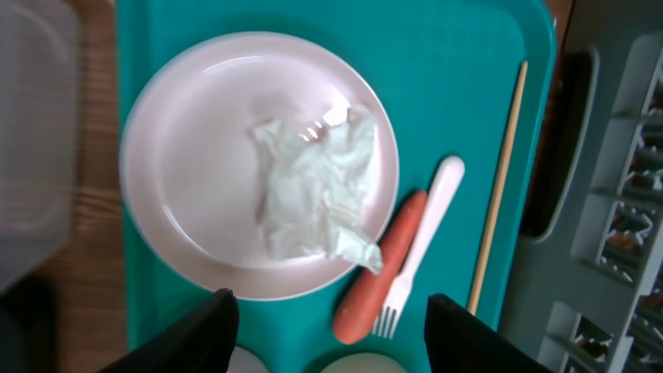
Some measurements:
Along the approach direction, how far is the white tissue past the fingertips?
(a) 63.6 cm
(b) 15.4 cm
(c) 129.4 cm
(d) 31.3 cm
b

Would you say the fork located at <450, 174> is left or right of the gripper?
(a) right
(b) left
a

Should the TCP slide left or right to align with the round white plate located at <252, 77>?
(a) right
(b) left
b

Teleop check: in the wrist view, should I jog up or down to line up with the round white plate located at <252, 77>, and how far?
(a) 3.9 cm down
(b) 3.9 cm up
b

how far forward along the tool axis is the round white plate located at <252, 77> relative to the finger tips
(a) 34.9 cm
(b) 73.2 cm
(c) 16.6 cm
(d) 7.9 cm
c

